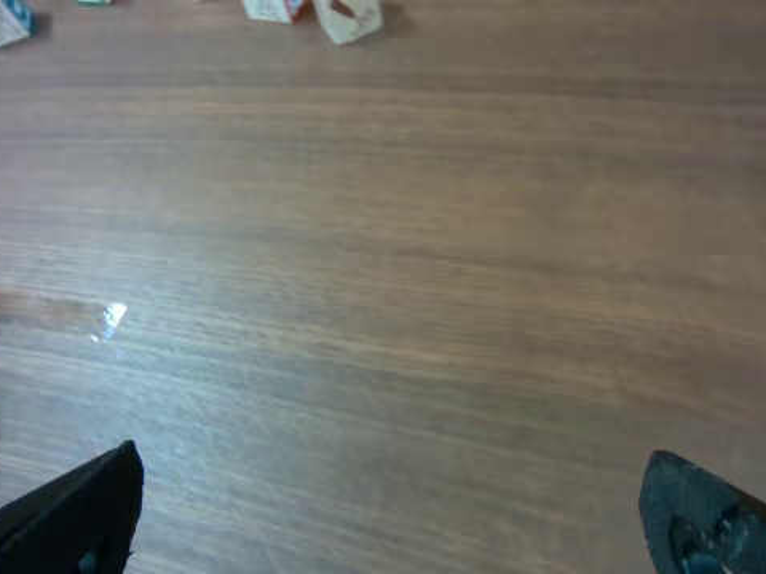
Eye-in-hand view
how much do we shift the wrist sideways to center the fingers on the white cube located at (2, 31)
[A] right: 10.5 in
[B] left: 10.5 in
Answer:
B
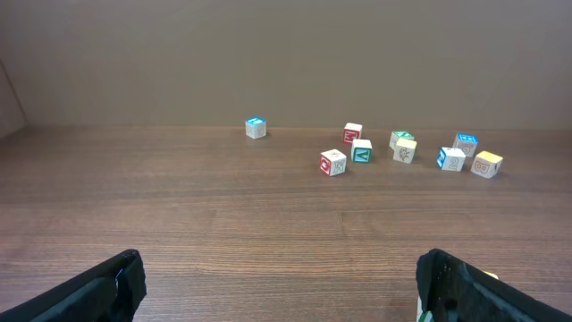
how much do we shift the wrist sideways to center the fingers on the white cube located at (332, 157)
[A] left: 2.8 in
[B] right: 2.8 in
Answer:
B
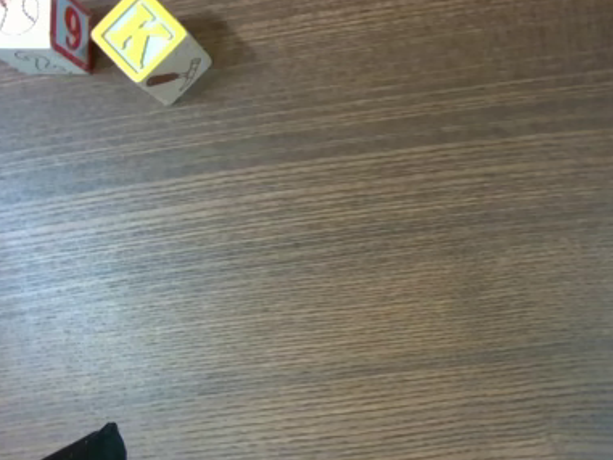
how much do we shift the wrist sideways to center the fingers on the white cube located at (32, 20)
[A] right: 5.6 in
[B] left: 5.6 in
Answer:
B
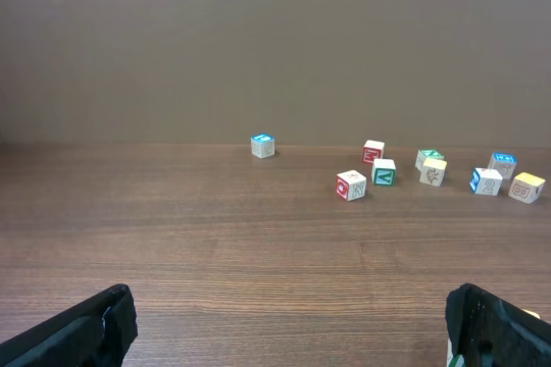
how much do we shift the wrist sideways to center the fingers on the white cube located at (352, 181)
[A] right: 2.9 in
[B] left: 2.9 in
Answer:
A
